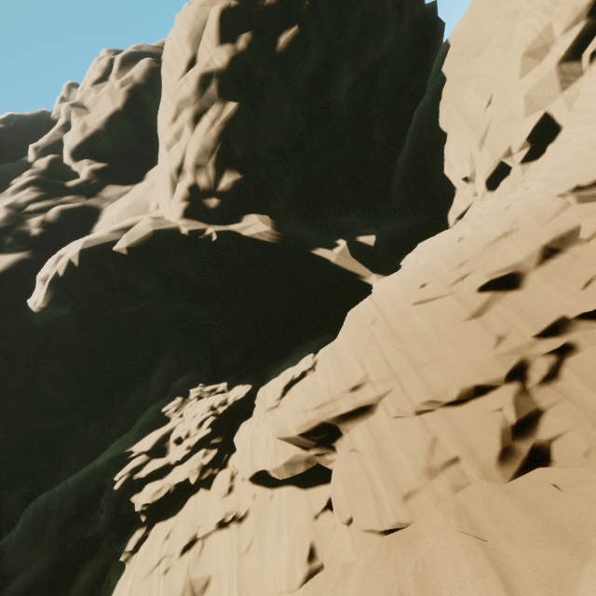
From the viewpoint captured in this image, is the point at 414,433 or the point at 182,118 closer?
the point at 414,433

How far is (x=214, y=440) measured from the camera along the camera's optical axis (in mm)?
14648

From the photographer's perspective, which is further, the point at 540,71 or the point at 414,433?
the point at 540,71

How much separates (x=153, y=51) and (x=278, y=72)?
25.0 metres

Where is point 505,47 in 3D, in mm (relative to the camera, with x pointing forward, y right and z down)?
(13211, 9186, -11085)

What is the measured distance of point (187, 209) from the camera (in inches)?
868

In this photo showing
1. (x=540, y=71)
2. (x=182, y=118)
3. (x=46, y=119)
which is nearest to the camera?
(x=540, y=71)

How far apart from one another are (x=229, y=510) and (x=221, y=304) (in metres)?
12.6

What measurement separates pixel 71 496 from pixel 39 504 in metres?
3.21

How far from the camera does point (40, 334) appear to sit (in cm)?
2211

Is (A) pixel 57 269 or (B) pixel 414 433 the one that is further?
(A) pixel 57 269

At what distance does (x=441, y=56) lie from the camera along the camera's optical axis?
19312 mm

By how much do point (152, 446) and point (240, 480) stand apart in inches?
232

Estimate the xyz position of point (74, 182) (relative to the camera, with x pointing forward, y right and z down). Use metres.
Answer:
(34.09, -25.62, -13.26)

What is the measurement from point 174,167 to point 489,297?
22883mm

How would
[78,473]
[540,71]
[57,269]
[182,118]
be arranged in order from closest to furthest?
[540,71] < [78,473] < [57,269] < [182,118]

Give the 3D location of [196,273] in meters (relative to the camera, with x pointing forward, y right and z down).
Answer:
(20.89, -7.08, -1.73)

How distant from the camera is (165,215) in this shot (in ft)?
75.6

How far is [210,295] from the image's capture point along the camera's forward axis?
20453 mm

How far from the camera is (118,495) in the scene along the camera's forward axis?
562 inches

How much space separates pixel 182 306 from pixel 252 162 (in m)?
11.9

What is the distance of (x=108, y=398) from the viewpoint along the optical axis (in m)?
21.6

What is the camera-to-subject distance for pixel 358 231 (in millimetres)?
19641
